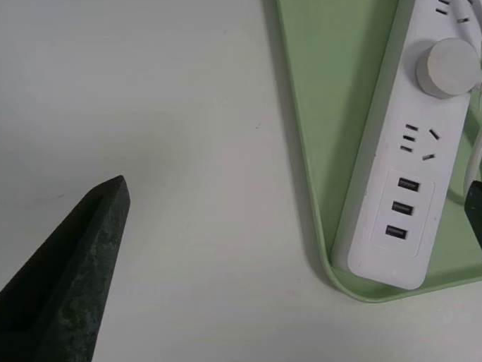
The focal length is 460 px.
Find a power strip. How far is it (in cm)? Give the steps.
Location: (416, 121)
Endpoints: (372, 98), (464, 122)
Size in pixels = √((464 − 372)² + (122 − 98)²) = 95 px
Real size ≈ 5.5 cm
Distance from the camera = focal length × real size ÷ size in pixels = 460 × 5.5 ÷ 95 = 26.6 cm
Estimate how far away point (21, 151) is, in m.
0.260
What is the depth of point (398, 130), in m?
0.258
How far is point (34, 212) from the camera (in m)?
0.260
